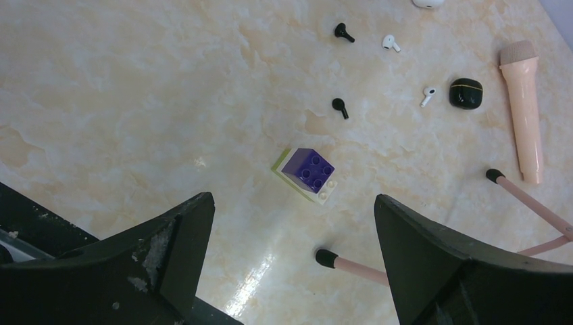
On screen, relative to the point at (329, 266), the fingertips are higher.
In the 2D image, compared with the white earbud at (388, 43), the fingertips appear lower.
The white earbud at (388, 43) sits 33.7 cm from the gripper's fingertips.
